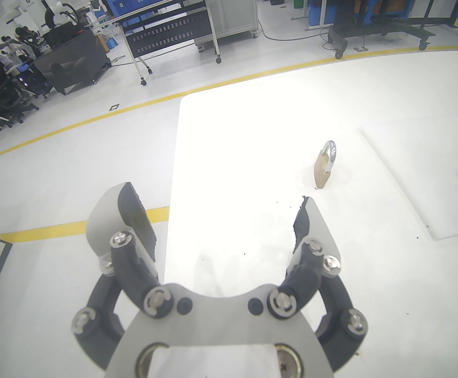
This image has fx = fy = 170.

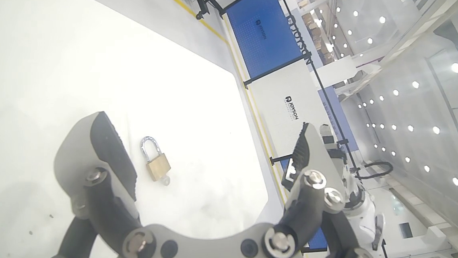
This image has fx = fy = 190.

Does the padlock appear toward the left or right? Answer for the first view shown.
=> right
